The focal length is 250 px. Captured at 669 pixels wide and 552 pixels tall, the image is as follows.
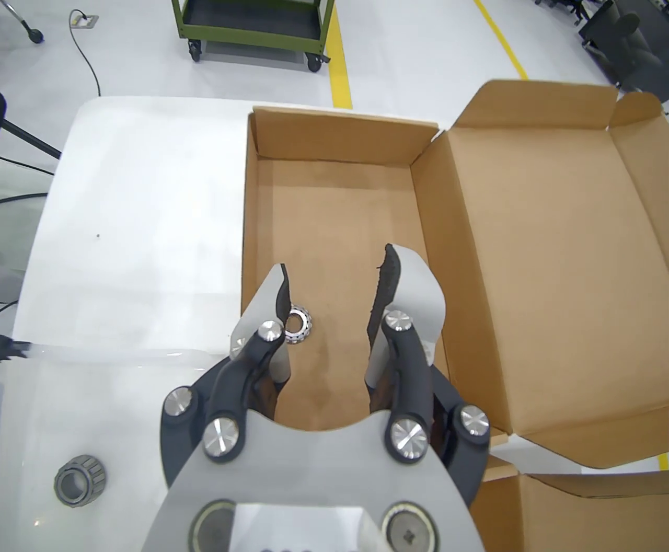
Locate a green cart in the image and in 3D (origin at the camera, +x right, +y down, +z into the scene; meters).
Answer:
(251,21), at (-0.343, -1.146, 1.106)

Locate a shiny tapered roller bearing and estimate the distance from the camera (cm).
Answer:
(299, 324), 25.1 cm

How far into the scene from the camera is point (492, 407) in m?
0.20

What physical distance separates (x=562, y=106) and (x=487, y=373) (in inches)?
11.30

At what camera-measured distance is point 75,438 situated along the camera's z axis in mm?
198

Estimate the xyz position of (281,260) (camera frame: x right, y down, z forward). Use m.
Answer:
(-0.047, -0.005, 0.269)

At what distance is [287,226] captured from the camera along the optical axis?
0.28 m

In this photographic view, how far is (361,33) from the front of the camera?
1.43 m

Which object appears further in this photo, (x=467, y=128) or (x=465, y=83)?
(x=465, y=83)

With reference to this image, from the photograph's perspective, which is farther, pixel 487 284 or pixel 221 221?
pixel 221 221

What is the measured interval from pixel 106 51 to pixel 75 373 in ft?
5.45

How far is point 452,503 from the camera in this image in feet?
0.15

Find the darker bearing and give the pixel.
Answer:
[81,480]

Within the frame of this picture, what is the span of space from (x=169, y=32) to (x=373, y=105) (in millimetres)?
1121

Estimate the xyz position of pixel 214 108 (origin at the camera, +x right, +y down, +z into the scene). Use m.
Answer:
(-0.145, -0.207, 0.323)

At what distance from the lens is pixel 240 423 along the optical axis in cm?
6.0

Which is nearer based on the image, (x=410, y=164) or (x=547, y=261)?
(x=547, y=261)

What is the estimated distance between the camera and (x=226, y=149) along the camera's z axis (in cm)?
30.6

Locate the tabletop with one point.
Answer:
[141,209]

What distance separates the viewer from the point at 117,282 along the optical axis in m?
0.24

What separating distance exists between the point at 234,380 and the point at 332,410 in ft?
0.64

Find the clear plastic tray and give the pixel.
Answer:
(105,397)
